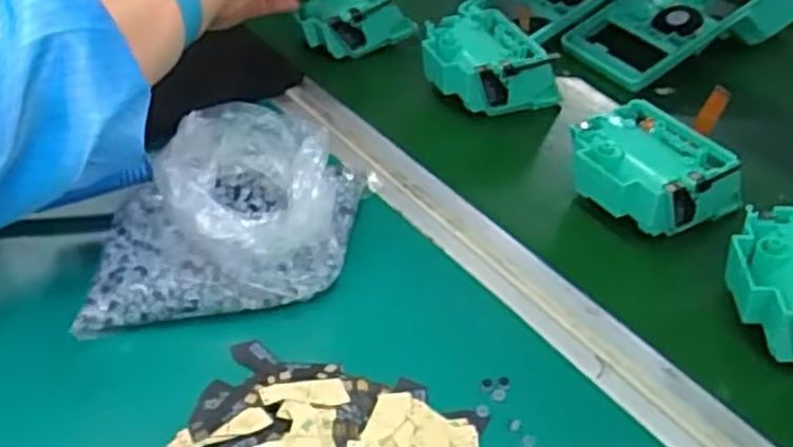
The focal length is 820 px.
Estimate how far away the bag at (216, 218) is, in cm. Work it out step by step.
Opposite edges: (70, 331), (358, 178)
Real size ≈ 16.8 cm
Size in the image = √((358 − 70)² + (331 − 178)²) = 326 px
Distance = focal length × real size / size in the image = 820 × 16.8 / 326 = 42.3 cm
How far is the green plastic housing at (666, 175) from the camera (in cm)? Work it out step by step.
Opposite edges: (570, 125), (723, 216)
Real size ≈ 9.8 cm
Size in the image = √((723 − 570)² + (216 − 125)²) = 178 px
Distance = focal length × real size / size in the image = 820 × 9.8 / 178 = 45.1 cm
